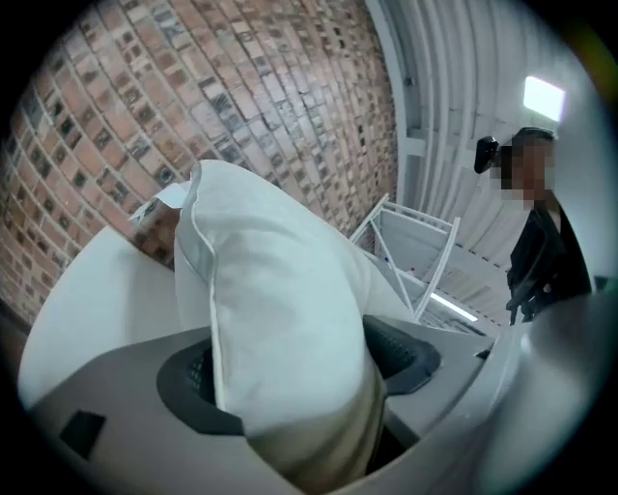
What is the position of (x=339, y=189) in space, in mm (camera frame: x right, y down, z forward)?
(167, -308, 766)

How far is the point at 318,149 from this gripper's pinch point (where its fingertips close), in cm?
65.1

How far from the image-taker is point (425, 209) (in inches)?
58.77

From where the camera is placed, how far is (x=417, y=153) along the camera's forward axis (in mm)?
1105

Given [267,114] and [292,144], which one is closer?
[267,114]

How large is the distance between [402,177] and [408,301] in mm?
1341

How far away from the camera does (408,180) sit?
1691mm

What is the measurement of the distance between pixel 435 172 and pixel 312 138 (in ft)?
4.475

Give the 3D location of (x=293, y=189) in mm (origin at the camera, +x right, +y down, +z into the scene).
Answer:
(-66, -233, 573)

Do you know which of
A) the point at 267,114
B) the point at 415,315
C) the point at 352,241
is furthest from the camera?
the point at 352,241

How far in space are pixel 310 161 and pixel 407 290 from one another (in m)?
0.953

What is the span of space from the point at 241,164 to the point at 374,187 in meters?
0.951

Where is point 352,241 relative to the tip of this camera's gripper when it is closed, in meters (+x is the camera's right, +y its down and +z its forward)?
(0.296, -0.084, 0.876)

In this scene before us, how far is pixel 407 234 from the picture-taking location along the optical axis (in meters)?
1.072

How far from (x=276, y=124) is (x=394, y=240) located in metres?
1.309

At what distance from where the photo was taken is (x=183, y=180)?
1.023ft

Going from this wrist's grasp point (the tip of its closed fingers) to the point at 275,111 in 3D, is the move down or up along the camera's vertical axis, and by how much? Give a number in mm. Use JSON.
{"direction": "up", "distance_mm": 504}

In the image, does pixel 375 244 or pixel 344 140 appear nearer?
pixel 344 140

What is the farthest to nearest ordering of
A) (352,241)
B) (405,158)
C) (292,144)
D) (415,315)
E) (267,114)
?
(405,158), (352,241), (415,315), (292,144), (267,114)

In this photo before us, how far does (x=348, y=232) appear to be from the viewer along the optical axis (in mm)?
1027

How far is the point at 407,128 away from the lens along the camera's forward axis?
3.953 ft

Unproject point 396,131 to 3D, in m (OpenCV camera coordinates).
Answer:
(0.719, -0.939, 0.912)

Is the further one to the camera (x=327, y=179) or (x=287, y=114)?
(x=327, y=179)

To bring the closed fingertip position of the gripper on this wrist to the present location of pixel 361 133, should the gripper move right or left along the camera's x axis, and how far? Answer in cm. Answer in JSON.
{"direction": "right", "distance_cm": 28.8}

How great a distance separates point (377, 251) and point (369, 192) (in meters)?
0.862

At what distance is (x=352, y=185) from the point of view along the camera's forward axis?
82.8cm

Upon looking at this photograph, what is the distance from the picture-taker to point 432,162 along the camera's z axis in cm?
104.9
